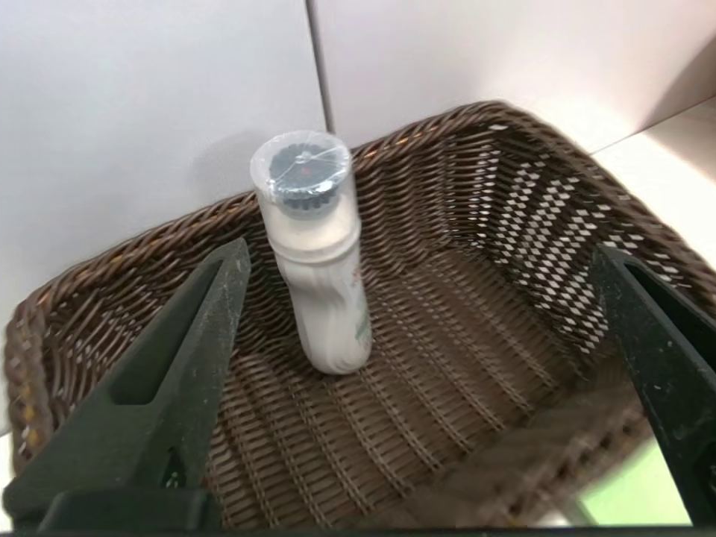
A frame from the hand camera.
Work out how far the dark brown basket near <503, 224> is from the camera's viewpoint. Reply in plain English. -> The camera is 31.8 centimetres from the dark brown basket near <503, 224>.
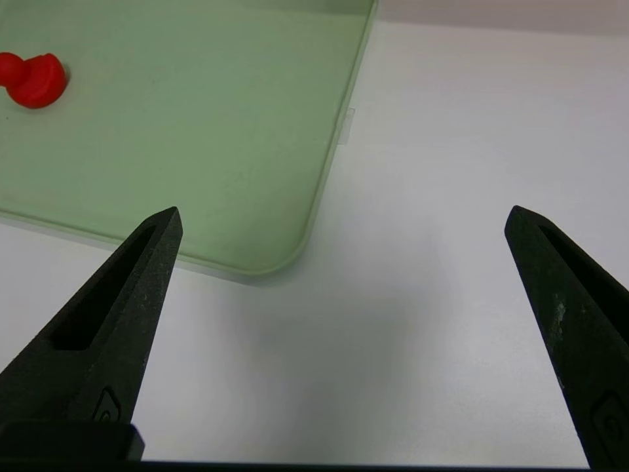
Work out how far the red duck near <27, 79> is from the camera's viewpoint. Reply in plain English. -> The camera is 33.6 centimetres from the red duck near <27, 79>.
